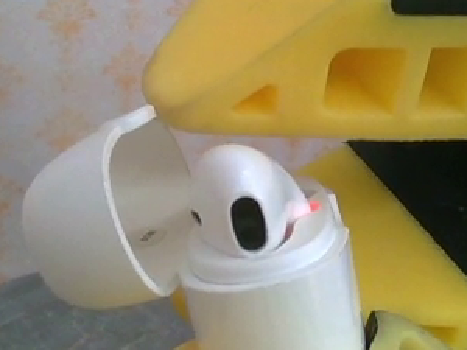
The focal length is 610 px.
1. If the fingers spread to 2.7 cm, is the white earbud narrow enough for them? Write 1 for yes and 0 for no.
1
2. Relative to the white earbud, is the white charging case at (x=277, y=318) up or down in the image?
down
